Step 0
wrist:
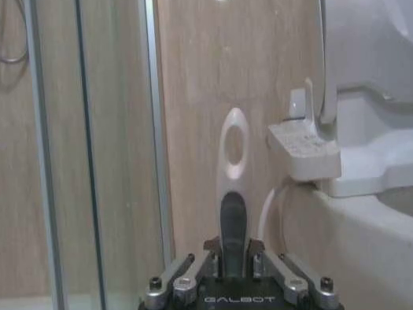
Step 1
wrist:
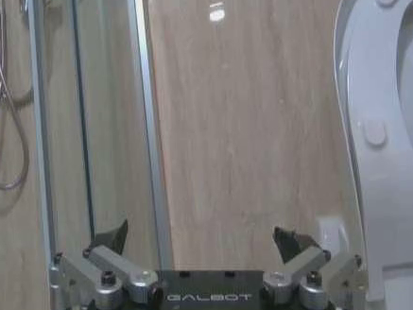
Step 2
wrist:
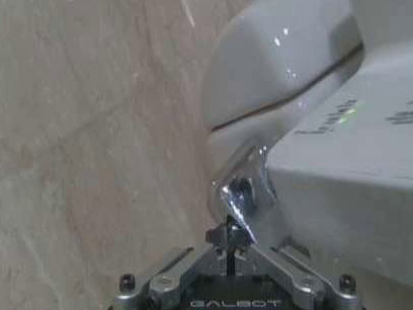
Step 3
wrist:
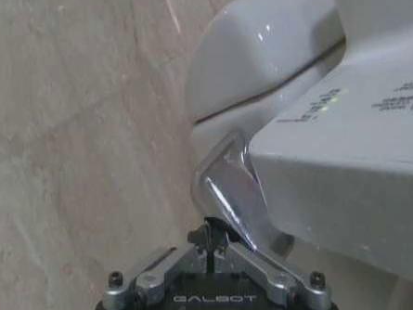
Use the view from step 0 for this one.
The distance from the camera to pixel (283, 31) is 778 mm.
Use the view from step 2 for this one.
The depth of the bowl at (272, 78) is 241 mm.
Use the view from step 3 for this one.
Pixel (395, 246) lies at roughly 108 mm from the camera.
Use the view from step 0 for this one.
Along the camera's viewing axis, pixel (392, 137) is 447 mm out.
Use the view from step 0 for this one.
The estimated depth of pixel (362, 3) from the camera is 421 mm.
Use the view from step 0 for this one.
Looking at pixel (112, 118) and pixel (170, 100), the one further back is pixel (170, 100).
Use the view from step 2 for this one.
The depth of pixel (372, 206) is 121 mm.
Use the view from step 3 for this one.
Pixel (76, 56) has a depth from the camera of 283 mm.
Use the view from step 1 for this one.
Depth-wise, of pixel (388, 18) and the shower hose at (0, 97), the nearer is pixel (388, 18).
